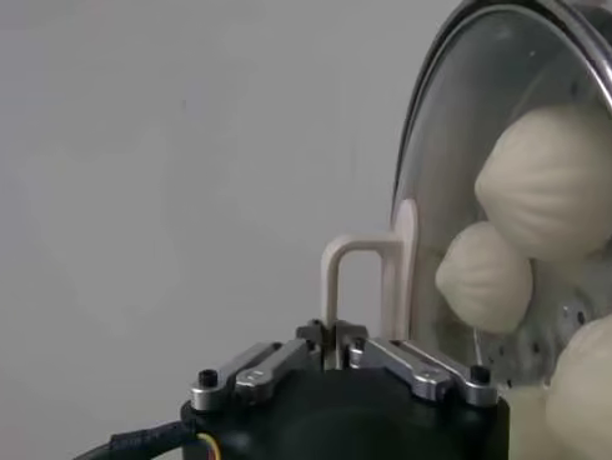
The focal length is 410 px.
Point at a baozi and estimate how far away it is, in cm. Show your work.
Pixel: (485, 278)
Edge pixels: (449, 245), (521, 316)
Span in pixels = sqrt((521 - 449)^2 + (316 - 245)^2) = 101 px
Actual span ≈ 6.5 cm
Distance = focal length * actual span / span in pixels = 410 * 6.5 / 101 = 26.4 cm
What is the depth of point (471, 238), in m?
0.280
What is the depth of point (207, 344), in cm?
57.8
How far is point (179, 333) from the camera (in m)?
0.576
